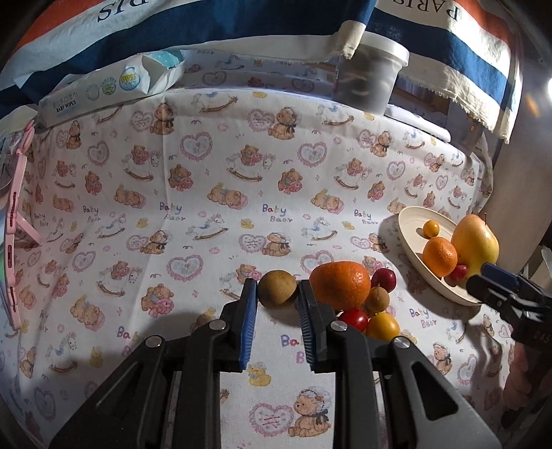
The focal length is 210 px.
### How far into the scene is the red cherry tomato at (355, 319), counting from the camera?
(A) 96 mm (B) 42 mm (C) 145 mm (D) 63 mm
(C)

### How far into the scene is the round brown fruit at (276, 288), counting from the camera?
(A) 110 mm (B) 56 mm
(A)

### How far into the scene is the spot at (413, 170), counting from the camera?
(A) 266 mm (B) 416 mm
(A)

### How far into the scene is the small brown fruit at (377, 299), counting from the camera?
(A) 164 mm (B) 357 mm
(A)

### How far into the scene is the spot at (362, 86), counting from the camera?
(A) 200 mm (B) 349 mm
(A)

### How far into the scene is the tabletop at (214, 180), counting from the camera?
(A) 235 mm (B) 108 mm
(A)

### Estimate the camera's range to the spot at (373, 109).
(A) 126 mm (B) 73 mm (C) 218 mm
(C)

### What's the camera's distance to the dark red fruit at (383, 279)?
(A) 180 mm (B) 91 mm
(A)

